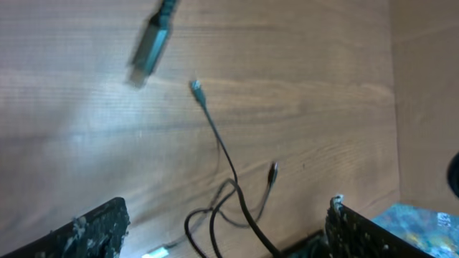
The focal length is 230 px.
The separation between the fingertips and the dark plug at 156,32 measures 33.9 centimetres.
